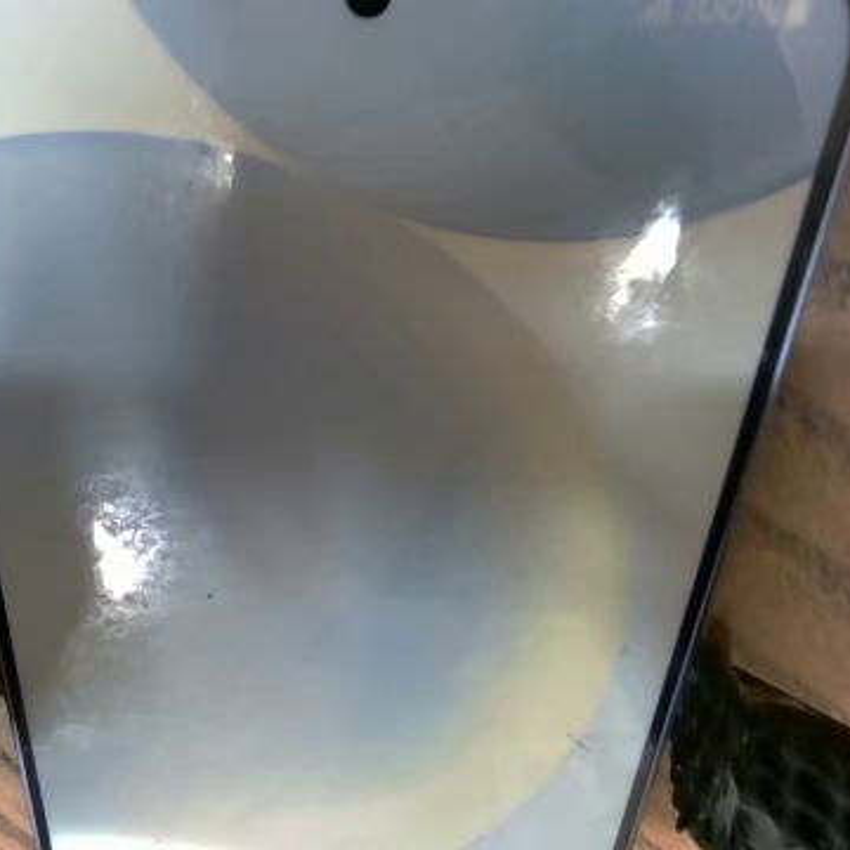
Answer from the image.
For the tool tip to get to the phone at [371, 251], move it 0.005 meters to the right, 0.057 meters up and 0.006 meters back.
